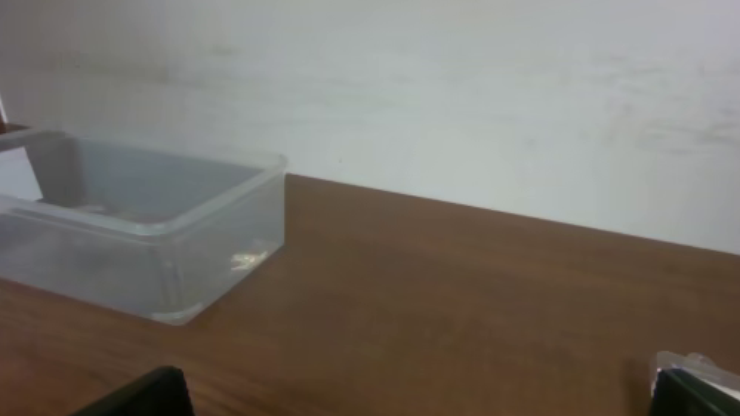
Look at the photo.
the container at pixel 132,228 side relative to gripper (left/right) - left
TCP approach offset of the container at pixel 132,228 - 24.9 centimetres
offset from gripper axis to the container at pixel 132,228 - 21.5 centimetres to the left, then 8.7 centimetres down
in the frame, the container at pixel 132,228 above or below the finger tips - above
